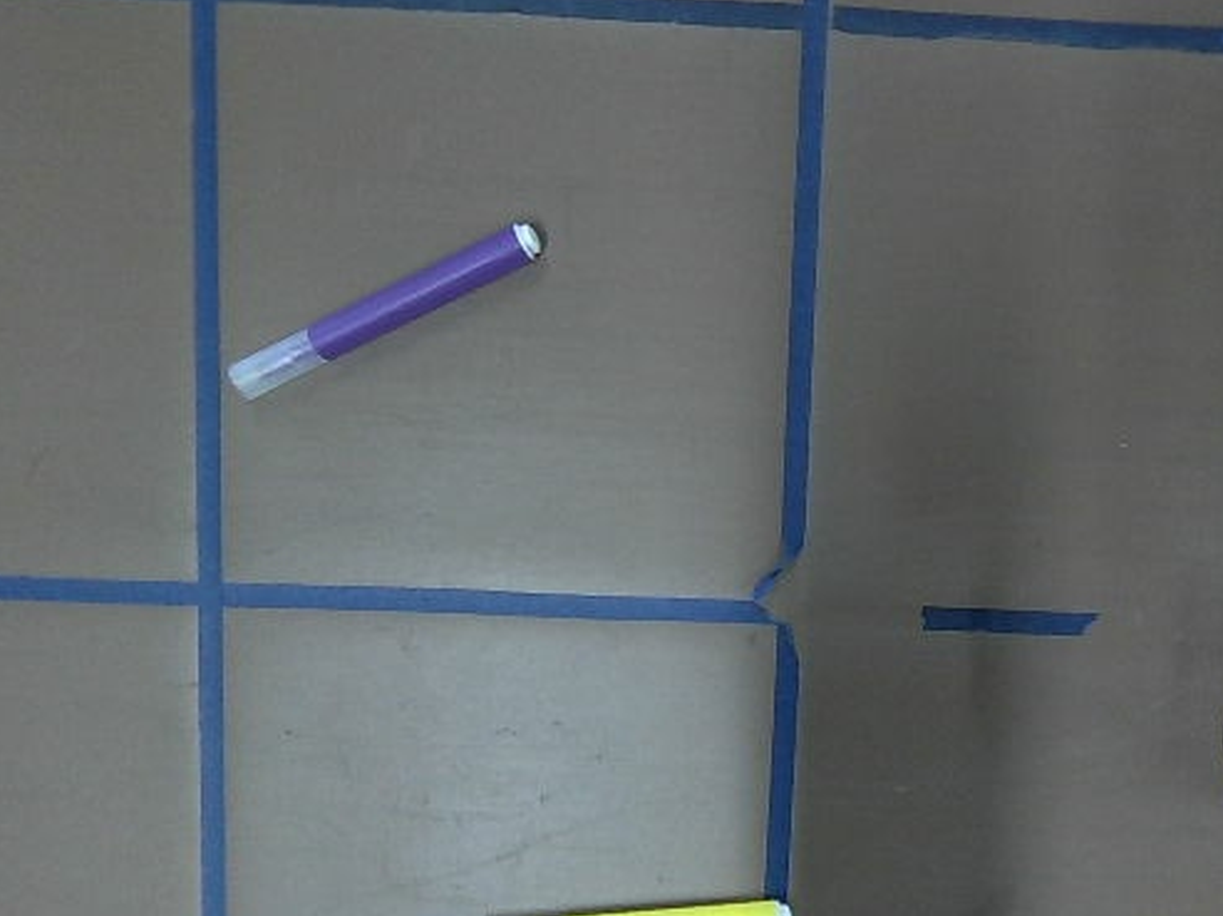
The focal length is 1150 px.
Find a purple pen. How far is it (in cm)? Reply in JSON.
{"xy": [507, 249], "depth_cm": 45.3}
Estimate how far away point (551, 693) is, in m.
0.481
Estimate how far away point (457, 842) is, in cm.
48.7
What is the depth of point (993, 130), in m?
0.461
